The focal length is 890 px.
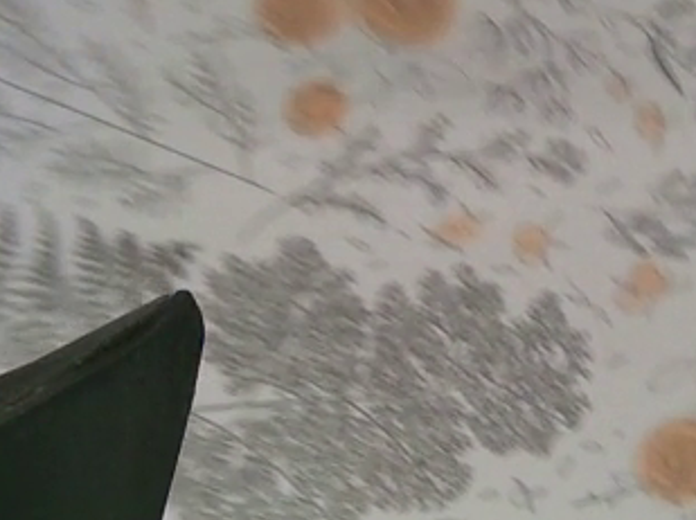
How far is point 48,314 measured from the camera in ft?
1.038

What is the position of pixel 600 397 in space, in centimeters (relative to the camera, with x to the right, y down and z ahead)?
(9.3, 5.1, 32.0)

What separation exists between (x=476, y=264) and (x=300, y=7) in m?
0.116

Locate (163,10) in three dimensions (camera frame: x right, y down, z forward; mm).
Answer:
(-66, -91, 329)

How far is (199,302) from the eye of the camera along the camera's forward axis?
0.319 metres

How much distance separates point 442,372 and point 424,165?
0.076 meters

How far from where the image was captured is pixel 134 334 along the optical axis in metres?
0.129

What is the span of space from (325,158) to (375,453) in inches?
4.18

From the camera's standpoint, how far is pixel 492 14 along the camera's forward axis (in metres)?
0.334

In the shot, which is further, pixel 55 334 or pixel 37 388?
pixel 55 334

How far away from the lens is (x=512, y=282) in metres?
0.323

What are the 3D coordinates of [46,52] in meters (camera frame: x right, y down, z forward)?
(-0.105, -0.073, 0.326)

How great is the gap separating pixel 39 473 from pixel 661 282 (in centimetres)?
26.9

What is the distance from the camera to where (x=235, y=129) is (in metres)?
0.326

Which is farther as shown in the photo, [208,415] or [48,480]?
[208,415]

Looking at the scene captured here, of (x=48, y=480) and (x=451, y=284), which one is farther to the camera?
(x=451, y=284)

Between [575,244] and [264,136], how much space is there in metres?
0.121

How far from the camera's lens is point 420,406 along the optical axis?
1.041 feet

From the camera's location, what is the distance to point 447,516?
0.314 metres

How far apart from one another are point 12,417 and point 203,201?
0.227 meters

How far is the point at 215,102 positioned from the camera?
1.070 feet
